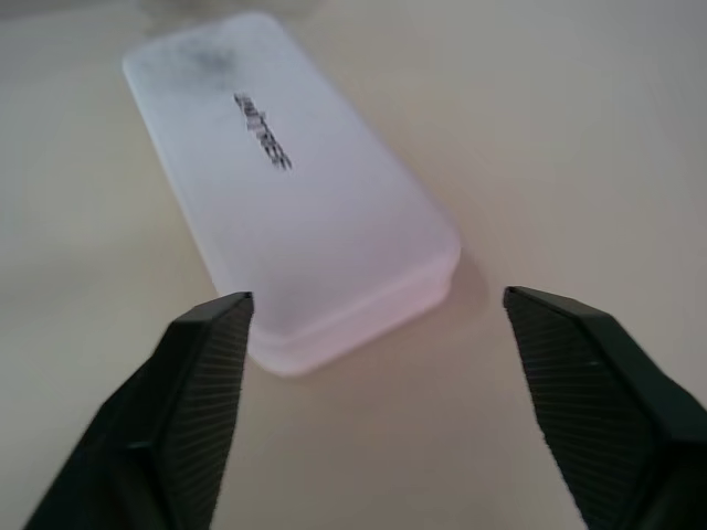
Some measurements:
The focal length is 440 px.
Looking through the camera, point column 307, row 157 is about 149 millimetres away.
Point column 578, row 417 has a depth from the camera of 71 millimetres.
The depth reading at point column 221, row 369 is 77 millimetres.
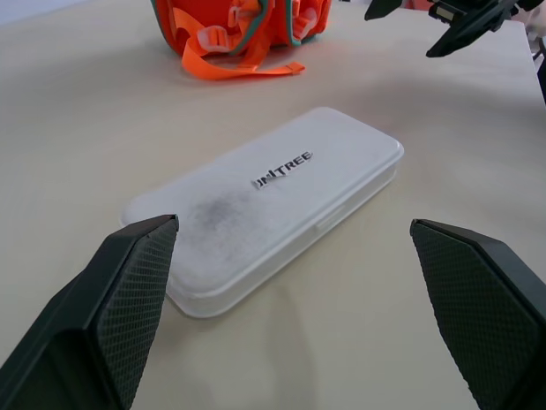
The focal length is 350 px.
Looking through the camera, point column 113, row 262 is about 68 millimetres away.
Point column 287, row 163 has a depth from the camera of 209 millimetres.
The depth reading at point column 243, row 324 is 162 millimetres.
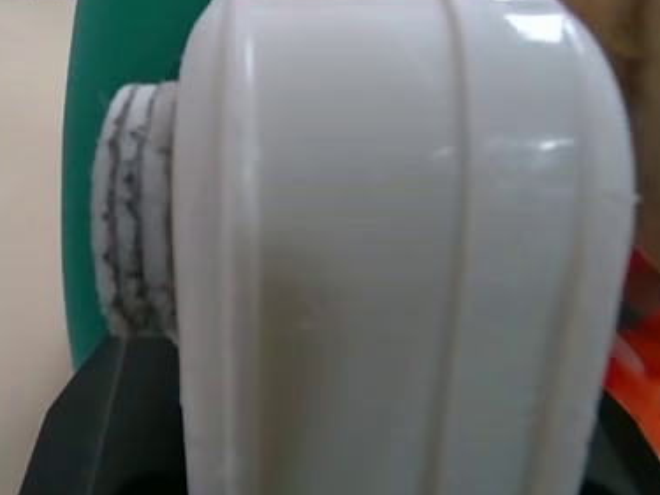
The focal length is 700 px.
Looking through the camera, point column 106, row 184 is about 62 millimetres away.
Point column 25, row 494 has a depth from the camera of 59 millimetres.
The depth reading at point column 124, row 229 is 61 millimetres.
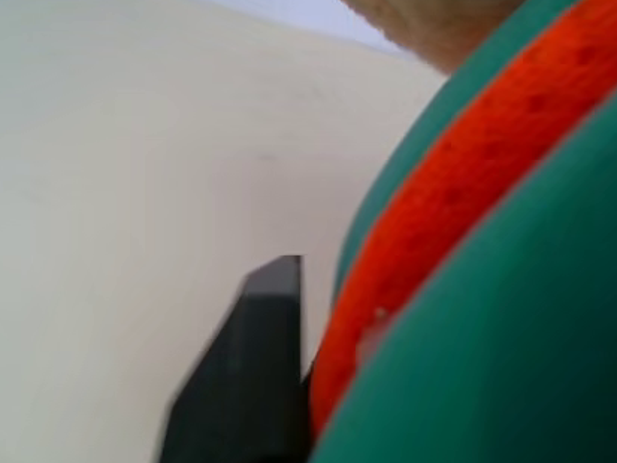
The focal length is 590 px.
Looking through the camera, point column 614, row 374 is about 55 millimetres away.
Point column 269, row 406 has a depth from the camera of 65 millimetres.
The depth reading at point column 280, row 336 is 71 millimetres.
